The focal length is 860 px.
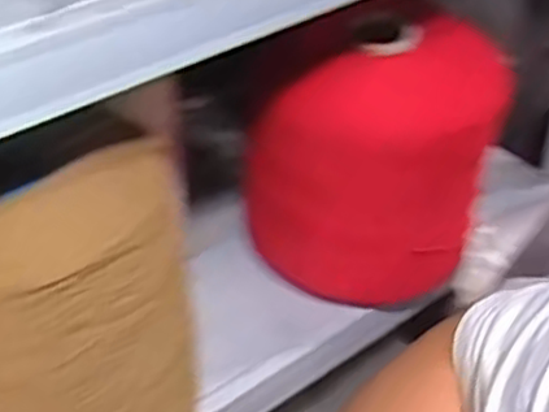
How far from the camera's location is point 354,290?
944mm

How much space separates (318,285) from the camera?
95.6 cm

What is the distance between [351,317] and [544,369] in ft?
2.169

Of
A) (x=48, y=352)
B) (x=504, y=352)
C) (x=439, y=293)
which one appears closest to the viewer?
(x=504, y=352)

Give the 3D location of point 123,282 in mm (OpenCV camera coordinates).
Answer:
(-111, 57, 634)

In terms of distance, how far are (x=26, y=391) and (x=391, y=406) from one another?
0.383 m

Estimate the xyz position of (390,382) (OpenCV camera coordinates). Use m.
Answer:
(0.050, 0.077, 0.369)

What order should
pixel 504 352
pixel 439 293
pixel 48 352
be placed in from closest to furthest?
pixel 504 352
pixel 48 352
pixel 439 293

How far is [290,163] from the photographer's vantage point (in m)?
0.842

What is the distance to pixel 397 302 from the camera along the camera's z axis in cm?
95.3

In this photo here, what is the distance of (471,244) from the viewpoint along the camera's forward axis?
37.90 inches

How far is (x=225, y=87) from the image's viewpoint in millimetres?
1193

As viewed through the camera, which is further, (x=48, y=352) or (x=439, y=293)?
(x=439, y=293)

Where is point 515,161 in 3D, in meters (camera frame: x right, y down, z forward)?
(0.337, -0.061, 1.185)

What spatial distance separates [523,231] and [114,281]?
0.529m

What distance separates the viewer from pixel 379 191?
2.761ft

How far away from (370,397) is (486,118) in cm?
47.4

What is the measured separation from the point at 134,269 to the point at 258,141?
0.250m

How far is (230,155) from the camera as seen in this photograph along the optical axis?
1.110 m

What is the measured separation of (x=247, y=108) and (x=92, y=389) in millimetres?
607

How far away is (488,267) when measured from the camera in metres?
0.954
